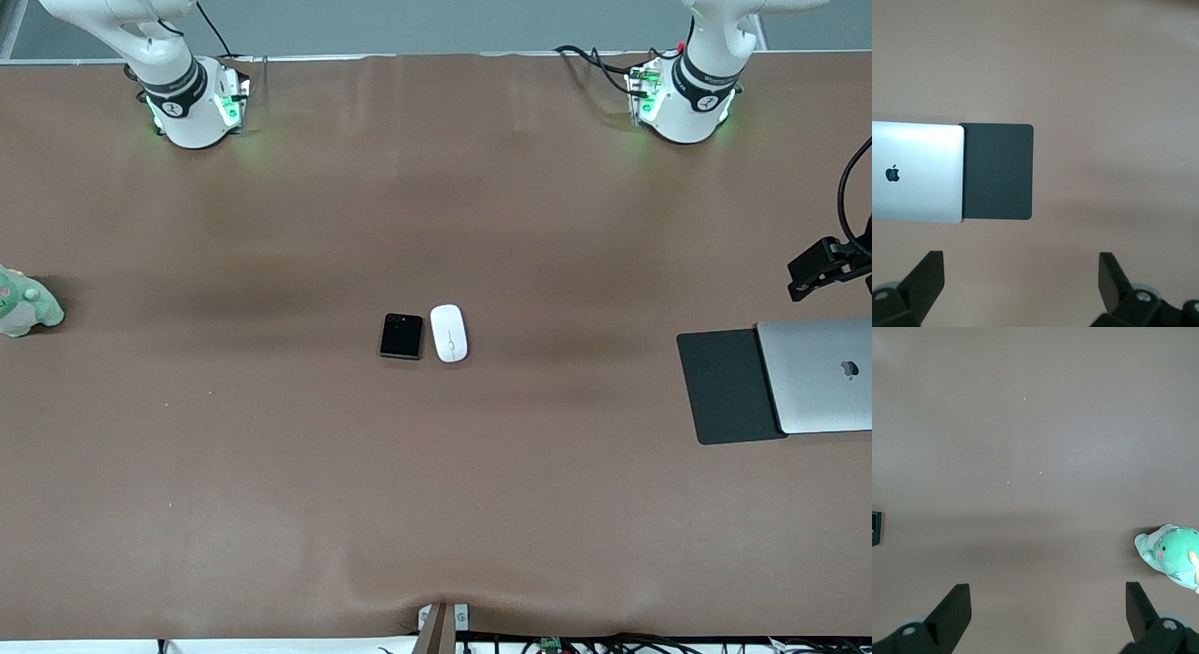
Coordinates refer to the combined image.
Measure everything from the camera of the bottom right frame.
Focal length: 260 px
Prompt: Does the green plush toy at [1178, 557] lie closer than 20 cm to the tips of the claw? Answer yes or no.
Response: No.

